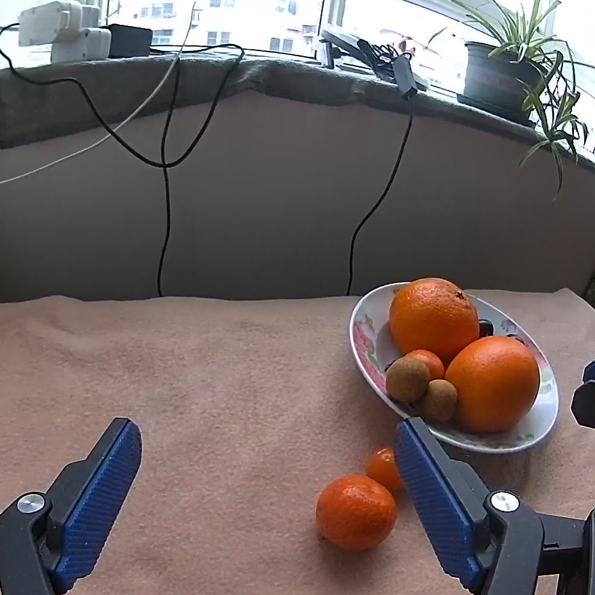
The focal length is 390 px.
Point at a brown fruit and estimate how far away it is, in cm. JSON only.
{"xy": [408, 376], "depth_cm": 21.3}
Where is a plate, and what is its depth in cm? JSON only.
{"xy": [372, 344], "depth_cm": 27.7}
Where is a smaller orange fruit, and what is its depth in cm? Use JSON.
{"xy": [355, 514], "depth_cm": 16.2}
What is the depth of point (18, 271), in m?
0.411
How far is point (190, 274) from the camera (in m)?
0.459
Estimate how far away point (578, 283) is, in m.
0.678
